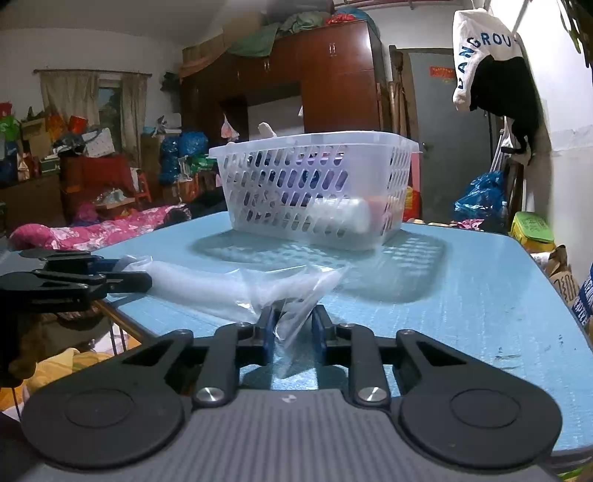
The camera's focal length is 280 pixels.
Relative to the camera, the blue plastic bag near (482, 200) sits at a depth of 1.268 metres.
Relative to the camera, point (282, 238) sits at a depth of 0.360 metres.
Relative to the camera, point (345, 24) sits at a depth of 2.012 metres.
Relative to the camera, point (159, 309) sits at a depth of 0.184 metres.
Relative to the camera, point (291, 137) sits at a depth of 0.285 metres.
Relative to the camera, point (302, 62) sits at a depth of 2.355 metres.
